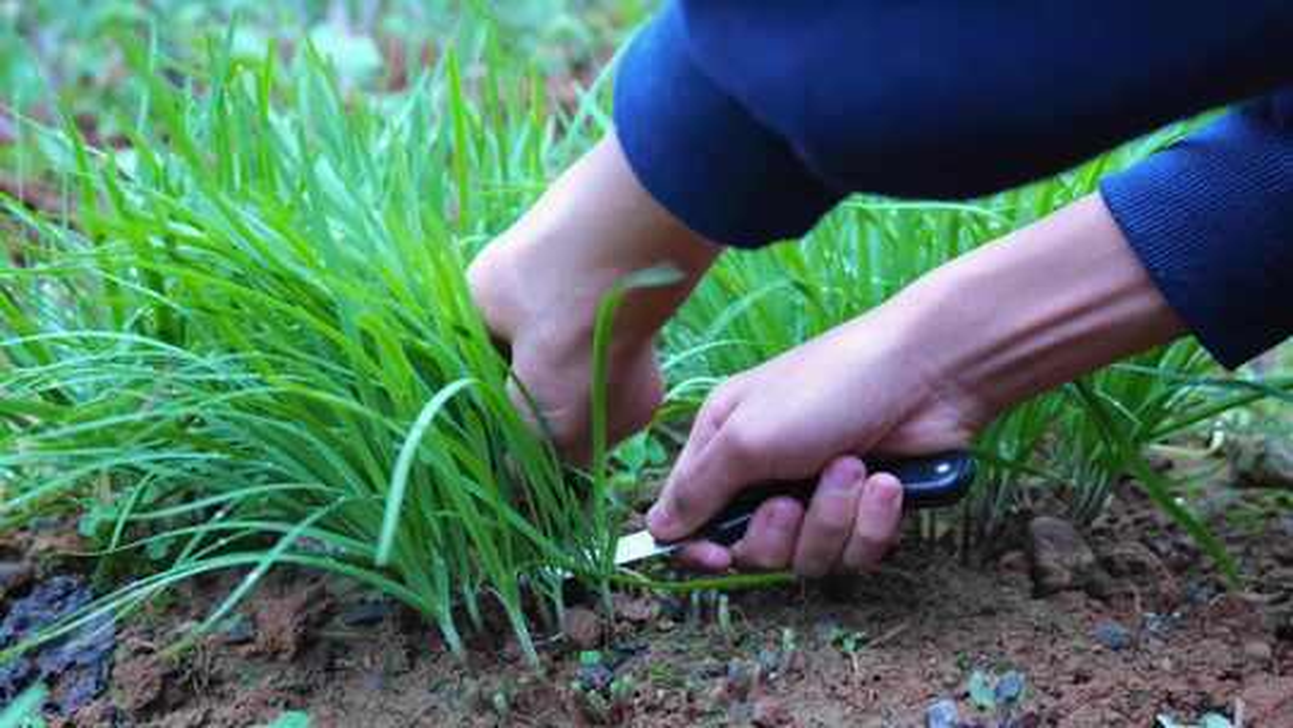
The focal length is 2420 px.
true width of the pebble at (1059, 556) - 2.6 cm
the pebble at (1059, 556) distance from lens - 105.8 cm
